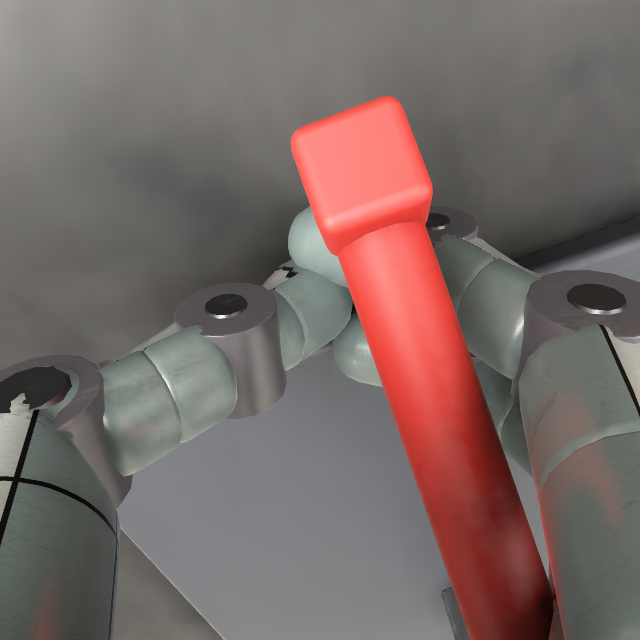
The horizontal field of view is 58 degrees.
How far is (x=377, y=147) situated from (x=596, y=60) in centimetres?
7.6

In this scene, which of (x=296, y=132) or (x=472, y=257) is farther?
(x=472, y=257)

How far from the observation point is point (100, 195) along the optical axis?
0.117m

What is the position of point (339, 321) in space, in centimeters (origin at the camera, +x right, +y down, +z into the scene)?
(0.4, 0.0, 11.4)

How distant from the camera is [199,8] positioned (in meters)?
0.100

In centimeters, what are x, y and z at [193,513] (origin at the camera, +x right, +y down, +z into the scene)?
(-3.5, 5.4, 16.1)

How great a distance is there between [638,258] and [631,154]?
0.076 ft

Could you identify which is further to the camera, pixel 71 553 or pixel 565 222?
pixel 565 222

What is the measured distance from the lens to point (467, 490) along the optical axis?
0.070 m

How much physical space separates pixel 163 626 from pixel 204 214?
0.536 feet

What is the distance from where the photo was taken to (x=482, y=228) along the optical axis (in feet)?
0.437

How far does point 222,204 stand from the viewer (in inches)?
4.78

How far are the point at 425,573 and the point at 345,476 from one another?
0.200 ft

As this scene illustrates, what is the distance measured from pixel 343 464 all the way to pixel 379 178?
10.8cm

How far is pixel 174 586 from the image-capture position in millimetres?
197

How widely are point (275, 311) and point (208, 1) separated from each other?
0.055m

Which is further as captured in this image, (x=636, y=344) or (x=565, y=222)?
(x=565, y=222)

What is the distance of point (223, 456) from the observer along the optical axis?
0.492 feet

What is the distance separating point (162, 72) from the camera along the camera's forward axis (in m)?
0.105

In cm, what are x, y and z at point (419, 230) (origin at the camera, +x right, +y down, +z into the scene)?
(1.2, -1.1, 7.2)

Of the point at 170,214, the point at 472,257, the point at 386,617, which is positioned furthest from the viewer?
the point at 386,617

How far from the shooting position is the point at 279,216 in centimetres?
12.5

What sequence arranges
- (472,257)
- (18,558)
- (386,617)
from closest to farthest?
1. (18,558)
2. (472,257)
3. (386,617)
